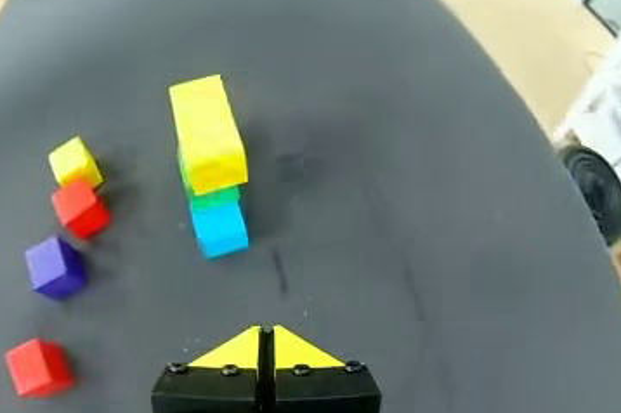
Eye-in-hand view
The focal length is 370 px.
Work out how far the placed yellow cube near (212, 153) is from the camera's viewpoint. Tell me briefly.
Answer: It's roughly 0.175m from the lens.
Jaw opening for the placed yellow cube near (212, 153)? Tell me briefly.
Answer: Just about 0.030m.
For the log: distance between the red cube near (82, 210) and the purple cube near (54, 262)? Tell me briefly.
Answer: Just about 0.041m.
Range to the purple cube near (54, 262)? Tell me briefly.
Answer: Depth: 0.207m.
What's the range from the camera to the red cube near (82, 210)? Tell me briefly.
Answer: Somewhere near 0.226m.
